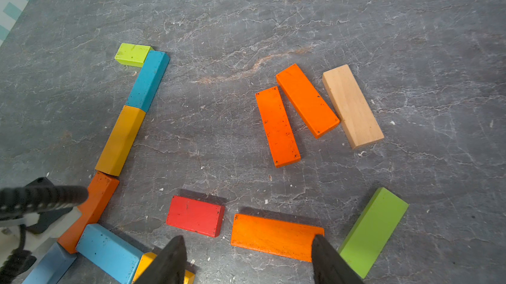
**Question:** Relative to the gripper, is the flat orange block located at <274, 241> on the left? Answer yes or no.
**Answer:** No

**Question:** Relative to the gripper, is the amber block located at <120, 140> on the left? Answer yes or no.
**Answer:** Yes

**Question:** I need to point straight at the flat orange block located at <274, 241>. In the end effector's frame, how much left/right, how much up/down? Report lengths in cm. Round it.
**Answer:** right: 2, down: 9

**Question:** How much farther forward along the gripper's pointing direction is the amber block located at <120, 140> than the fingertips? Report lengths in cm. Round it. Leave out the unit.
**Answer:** 18

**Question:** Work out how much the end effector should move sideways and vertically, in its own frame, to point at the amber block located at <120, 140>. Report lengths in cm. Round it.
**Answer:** left: 18, down: 4

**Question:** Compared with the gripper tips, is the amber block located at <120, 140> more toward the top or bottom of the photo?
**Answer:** Top

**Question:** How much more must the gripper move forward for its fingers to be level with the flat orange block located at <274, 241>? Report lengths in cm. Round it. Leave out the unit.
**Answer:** 7

